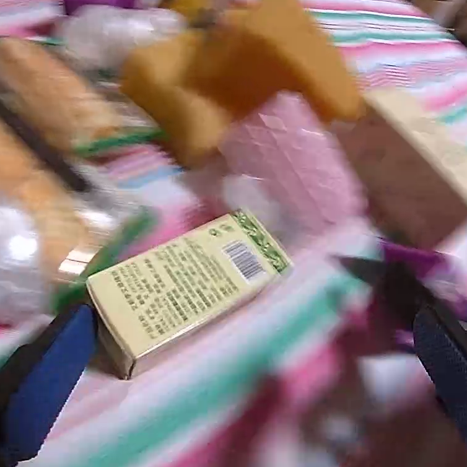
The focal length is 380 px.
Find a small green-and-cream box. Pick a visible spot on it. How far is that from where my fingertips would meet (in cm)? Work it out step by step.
Where the fingertips would meet: at (253, 291), depth ≈ 13.1 cm
Small green-and-cream box: at (189, 292), depth ≈ 12.2 cm
Forward = object depth - fingertip depth = 12.2 - 13.1 = -0.9 cm
Right of the fingertips ≈ -2.1 cm
Down from the fingertips ≈ -0.2 cm
Distance = sqrt(forward^2 + right^2 + down^2) = sqrt((-0.9)^2 + (-2.1)^2 + (-0.2)^2) = 2.3 cm
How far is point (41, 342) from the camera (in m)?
0.08
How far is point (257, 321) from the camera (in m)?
0.16
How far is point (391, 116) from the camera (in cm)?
20.6
